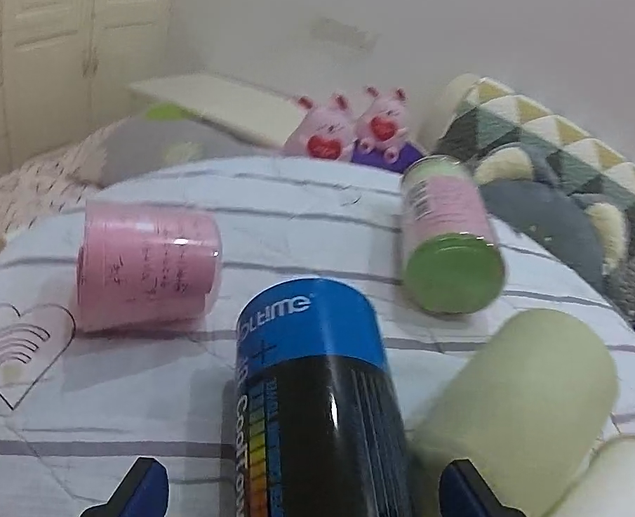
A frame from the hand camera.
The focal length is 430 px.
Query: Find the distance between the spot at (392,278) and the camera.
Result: 29.7 cm
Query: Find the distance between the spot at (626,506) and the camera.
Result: 11.7 cm
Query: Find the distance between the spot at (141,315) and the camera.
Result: 19.0 cm
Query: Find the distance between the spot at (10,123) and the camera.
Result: 137.0 cm
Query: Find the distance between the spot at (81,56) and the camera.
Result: 148.3 cm
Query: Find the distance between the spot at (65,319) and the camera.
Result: 20.1 cm
